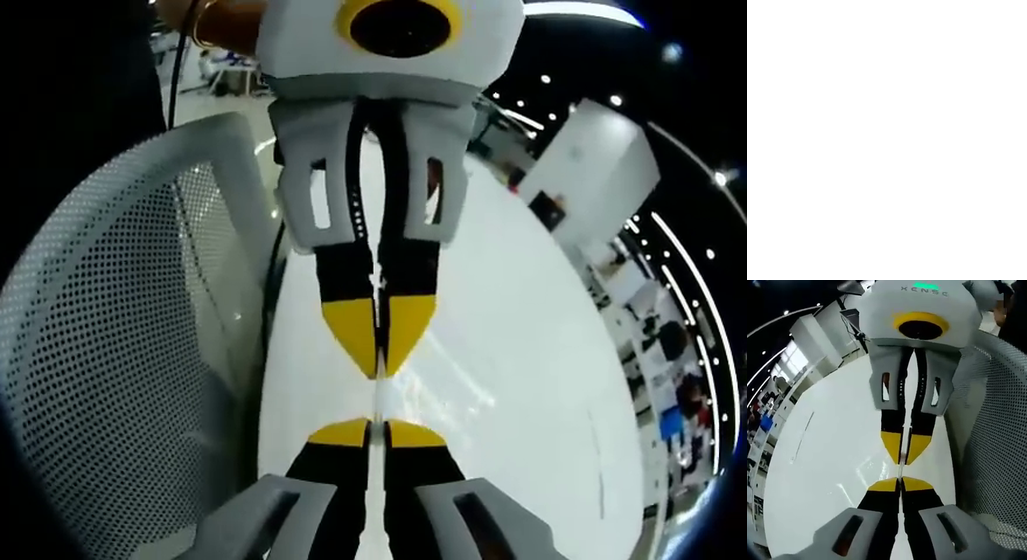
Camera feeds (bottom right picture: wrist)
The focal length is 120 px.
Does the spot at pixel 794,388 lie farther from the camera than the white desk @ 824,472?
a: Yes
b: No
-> a
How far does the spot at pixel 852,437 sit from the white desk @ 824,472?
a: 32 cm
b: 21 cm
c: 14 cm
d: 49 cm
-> c
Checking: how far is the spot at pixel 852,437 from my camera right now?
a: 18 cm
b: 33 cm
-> b
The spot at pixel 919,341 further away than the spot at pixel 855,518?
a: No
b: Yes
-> b
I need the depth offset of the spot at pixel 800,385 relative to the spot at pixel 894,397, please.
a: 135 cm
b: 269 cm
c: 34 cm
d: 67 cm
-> b
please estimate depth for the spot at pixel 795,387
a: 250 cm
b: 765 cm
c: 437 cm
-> a
